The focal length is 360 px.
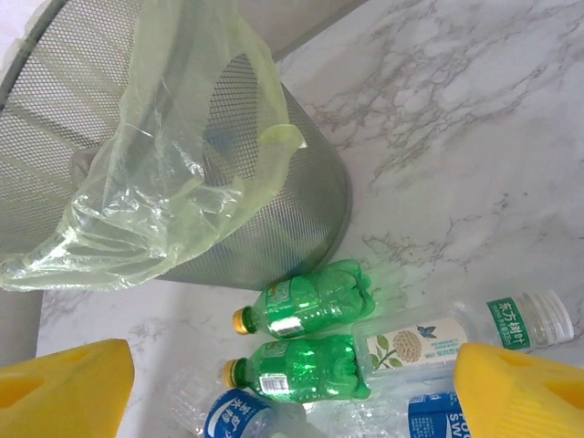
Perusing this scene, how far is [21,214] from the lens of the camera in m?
0.305

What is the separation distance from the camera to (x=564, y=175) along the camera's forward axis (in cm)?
31.8

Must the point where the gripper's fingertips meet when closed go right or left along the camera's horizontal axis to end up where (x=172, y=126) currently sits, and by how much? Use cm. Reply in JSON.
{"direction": "left", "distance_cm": 5.4}

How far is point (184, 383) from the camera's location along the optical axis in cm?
47.7

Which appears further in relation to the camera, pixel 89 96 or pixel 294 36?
pixel 294 36

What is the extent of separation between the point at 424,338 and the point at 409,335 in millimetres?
12

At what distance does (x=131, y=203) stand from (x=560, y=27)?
1.423ft

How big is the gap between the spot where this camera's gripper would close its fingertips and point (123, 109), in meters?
0.132

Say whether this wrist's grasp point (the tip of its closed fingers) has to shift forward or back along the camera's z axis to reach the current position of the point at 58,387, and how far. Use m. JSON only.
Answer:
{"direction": "back", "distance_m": 0.026}

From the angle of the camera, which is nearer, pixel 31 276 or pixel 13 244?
pixel 31 276

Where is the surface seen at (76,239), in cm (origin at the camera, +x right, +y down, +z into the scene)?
(-11.1, 0.9, 18.4)

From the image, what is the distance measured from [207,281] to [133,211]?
17.7 cm

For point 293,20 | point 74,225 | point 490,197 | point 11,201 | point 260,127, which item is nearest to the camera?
point 74,225

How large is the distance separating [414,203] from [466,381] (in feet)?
1.032

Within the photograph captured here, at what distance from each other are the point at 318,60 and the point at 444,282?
0.359 m

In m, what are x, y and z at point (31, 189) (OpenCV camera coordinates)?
(-0.239, -0.030, 0.327)

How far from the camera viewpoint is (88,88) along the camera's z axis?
1.196 feet

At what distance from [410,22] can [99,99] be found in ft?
1.259

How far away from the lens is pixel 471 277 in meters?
0.334

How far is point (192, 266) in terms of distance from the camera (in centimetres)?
28.8

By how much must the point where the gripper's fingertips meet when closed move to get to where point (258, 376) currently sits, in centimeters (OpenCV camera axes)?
(-3.3, 11.6, 25.9)

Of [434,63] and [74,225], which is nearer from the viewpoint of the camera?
[74,225]

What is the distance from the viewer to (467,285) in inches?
13.12

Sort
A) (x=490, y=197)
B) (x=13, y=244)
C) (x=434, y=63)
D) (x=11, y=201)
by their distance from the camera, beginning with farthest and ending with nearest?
1. (x=434, y=63)
2. (x=490, y=197)
3. (x=11, y=201)
4. (x=13, y=244)

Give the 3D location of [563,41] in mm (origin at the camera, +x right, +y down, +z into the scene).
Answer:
(268, -178, 351)

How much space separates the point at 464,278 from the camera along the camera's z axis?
336 mm

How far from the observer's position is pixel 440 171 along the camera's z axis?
37.9cm
